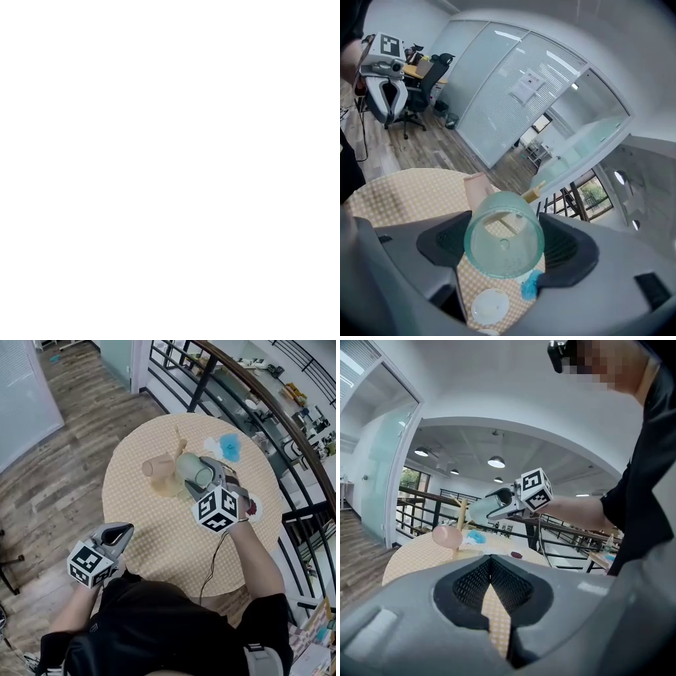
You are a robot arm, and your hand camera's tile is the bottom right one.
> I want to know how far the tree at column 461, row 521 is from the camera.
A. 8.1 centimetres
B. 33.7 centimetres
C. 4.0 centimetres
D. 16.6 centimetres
B
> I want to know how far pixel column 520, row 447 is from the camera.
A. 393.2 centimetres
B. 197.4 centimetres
A
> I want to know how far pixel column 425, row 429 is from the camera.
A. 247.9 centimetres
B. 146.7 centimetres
A
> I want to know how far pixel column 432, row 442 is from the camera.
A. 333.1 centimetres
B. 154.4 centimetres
A
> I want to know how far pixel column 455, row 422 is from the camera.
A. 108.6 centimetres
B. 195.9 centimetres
A
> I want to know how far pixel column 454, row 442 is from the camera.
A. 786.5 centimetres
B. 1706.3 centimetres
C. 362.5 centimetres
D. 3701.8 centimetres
C
